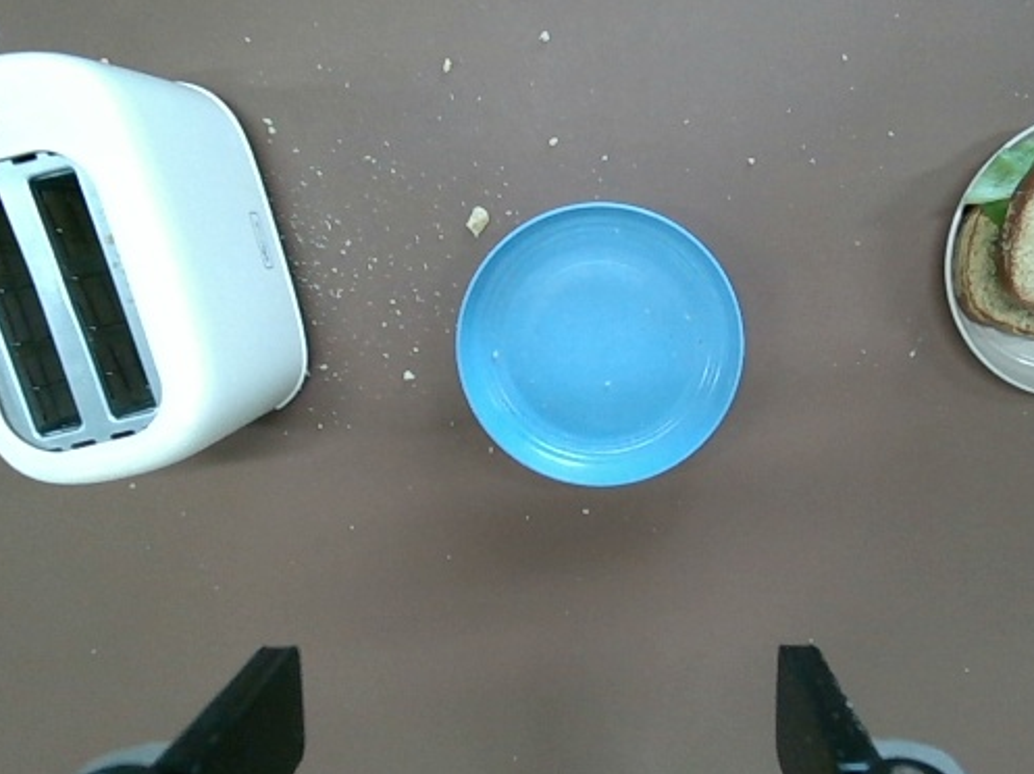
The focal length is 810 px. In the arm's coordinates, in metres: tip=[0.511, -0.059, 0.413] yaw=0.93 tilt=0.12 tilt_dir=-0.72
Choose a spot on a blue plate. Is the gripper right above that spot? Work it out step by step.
Blue plate: at (598, 323)
Going straight down, the gripper lands at: (584, 323)
Gap right in the image ≈ 0.009 m
Gap up in the image ≈ 0.001 m
Image right, in the arm's axes = (cos(yaw), sin(yaw)) = (cos(0.93), sin(0.93)) = (0.598, 0.802)
Image up, in the arm's axes = (-sin(yaw), cos(yaw)) = (-0.802, 0.598)
Move = gap right × image right + gap up × image up = 0.009 × (0.598, 0.802) + 0.001 × (-0.802, 0.598) = (0.005, 0.008) m
Goal = tip + move = (0.511, -0.059) + (0.005, 0.008) = (0.516, -0.051) m
Distance to move = √(0.005² + 0.008²) = 0.009 m
Lined up (within 0.02 m)? 0.009 < 0.02, so yes
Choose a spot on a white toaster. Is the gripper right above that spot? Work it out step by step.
White toaster: at (109, 277)
Going straight down, the gripper lands at: (584, 323)
Gap right in the image ≈ -0.253 m
Gap up in the image ≈ 0.052 m
Image right, in the arm's axes = (cos(yaw), sin(yaw)) = (cos(0.93), sin(0.93)) = (0.598, 0.802)
Image up, in the arm's axes = (-sin(yaw), cos(yaw)) = (-0.802, 0.598)
Move = gap right × image right + gap up × image up = -0.253 × (0.598, 0.802) + 0.052 × (-0.802, 0.598) = (-0.193, -0.172) m
Goal = tip + move = (0.511, -0.059) + (-0.193, -0.172) = (0.318, -0.231) m
Distance to move = √((-0.193)² + (-0.172)²) = 0.259 m
Lined up (within 0.02 m)? 0.259 ≥ 0.02, so no
